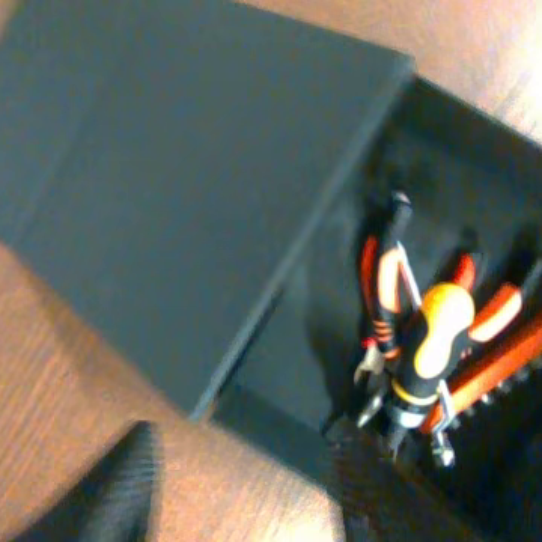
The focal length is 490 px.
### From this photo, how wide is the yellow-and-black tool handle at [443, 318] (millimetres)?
about 27mm

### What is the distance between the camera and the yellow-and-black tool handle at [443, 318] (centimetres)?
about 25cm

